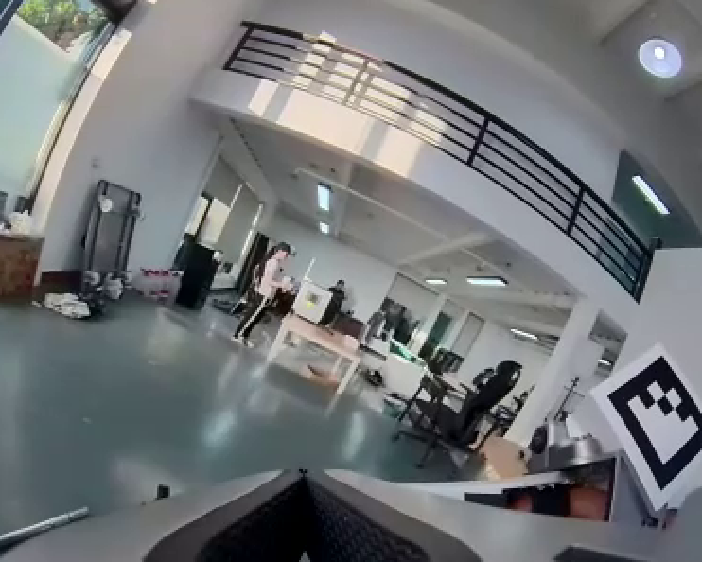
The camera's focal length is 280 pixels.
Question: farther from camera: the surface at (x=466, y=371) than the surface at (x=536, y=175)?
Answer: yes

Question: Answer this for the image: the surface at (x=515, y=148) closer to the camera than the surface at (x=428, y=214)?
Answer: yes

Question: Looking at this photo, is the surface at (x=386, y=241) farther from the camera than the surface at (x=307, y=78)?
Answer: yes

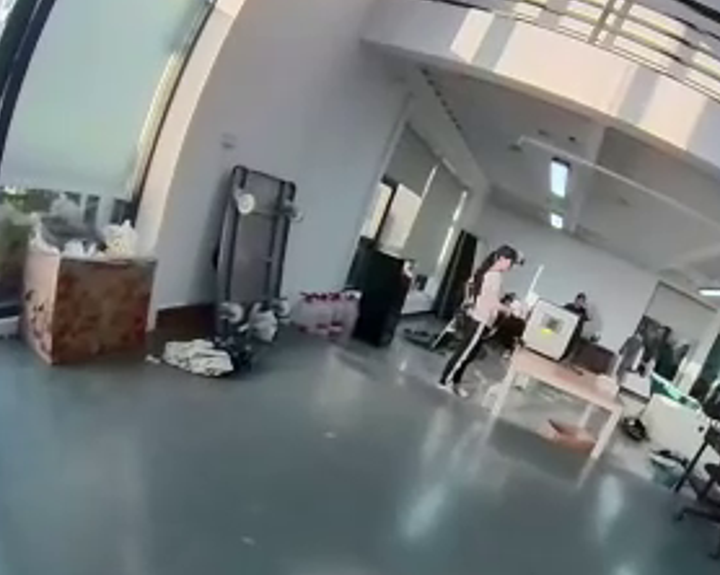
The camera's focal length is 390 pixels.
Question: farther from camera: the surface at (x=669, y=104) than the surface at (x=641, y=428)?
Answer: no

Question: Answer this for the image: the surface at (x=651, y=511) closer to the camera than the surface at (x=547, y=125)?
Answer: yes

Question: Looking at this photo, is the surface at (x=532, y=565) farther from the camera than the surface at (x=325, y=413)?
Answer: no

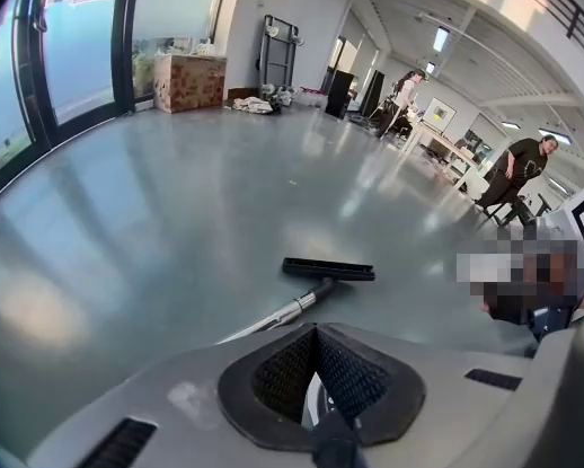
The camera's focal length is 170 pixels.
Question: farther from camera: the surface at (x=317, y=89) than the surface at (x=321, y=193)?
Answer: yes

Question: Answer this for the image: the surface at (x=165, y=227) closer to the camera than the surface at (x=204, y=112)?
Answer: yes

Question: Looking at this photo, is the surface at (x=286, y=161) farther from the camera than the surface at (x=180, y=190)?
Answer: yes

